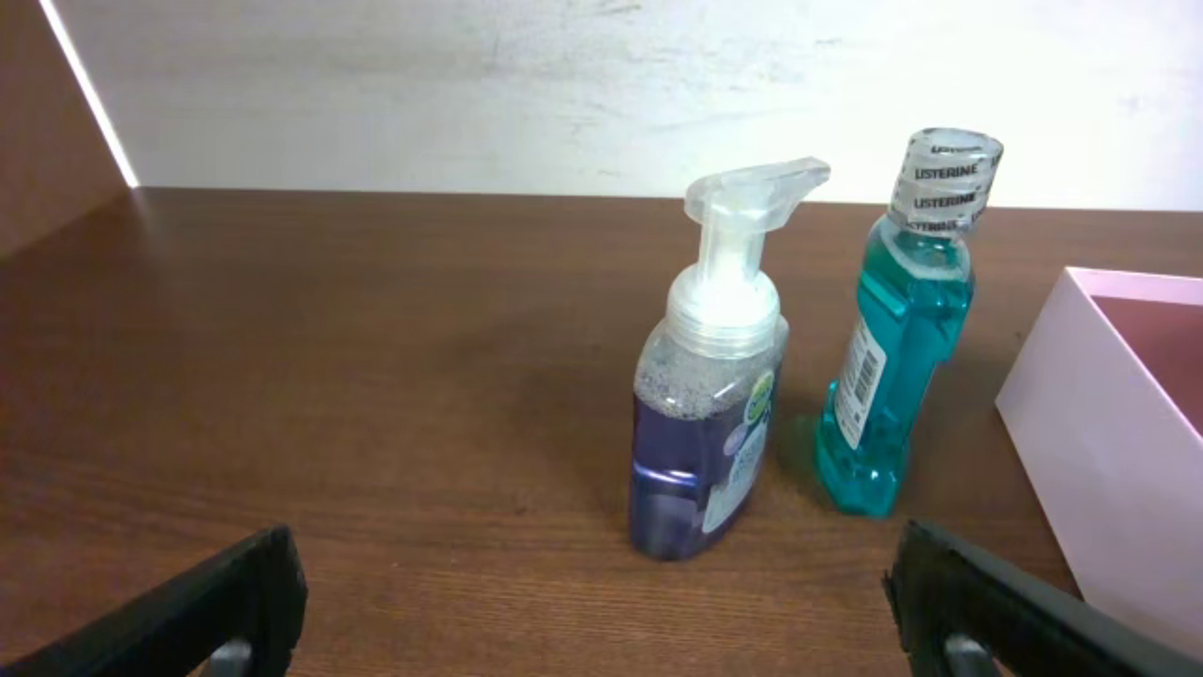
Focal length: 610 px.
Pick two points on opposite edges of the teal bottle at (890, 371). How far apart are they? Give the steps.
True span ≈ 17.3 cm
Opposite edges: (851, 511), (959, 130)
Apparent span = √((959 − 851)² + (511 − 130)²) = 396 px
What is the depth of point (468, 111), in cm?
58.7
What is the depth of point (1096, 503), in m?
0.246
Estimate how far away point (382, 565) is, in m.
0.273
